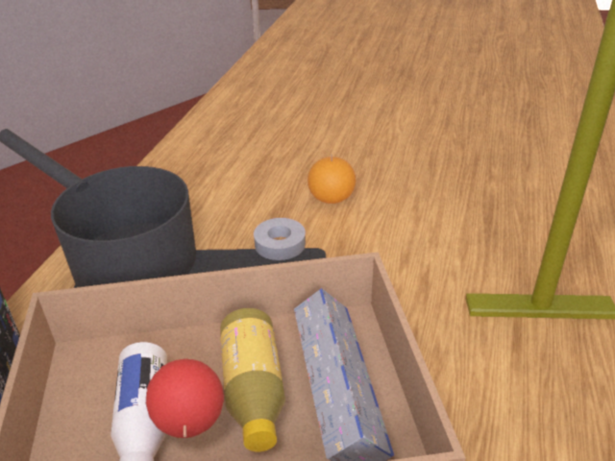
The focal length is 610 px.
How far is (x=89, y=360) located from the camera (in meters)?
0.657

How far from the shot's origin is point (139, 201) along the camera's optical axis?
842mm

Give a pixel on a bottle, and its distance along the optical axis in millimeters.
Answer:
(252,376), 565 millimeters

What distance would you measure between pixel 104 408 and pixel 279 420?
17.8 centimetres

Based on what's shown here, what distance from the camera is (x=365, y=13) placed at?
1609 millimetres

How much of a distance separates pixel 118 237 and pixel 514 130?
684 mm

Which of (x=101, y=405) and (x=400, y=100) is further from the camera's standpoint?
(x=400, y=100)

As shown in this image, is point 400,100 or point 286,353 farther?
point 400,100

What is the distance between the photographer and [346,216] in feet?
2.865

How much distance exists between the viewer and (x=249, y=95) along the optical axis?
1.217 m

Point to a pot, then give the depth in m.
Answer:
[115,217], 0.846 m

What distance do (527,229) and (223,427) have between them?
49.4cm

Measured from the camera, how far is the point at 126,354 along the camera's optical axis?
603mm

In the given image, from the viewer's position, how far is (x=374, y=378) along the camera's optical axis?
0.634 m

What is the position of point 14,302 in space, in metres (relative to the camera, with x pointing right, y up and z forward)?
(-0.365, -0.089, 0.739)

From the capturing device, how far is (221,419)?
595 mm

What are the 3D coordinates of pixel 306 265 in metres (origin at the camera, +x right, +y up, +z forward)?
(-0.002, -0.039, 0.672)

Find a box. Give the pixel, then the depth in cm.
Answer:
[340, 382], 56.1 cm

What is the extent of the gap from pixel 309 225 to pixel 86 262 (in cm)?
30.9
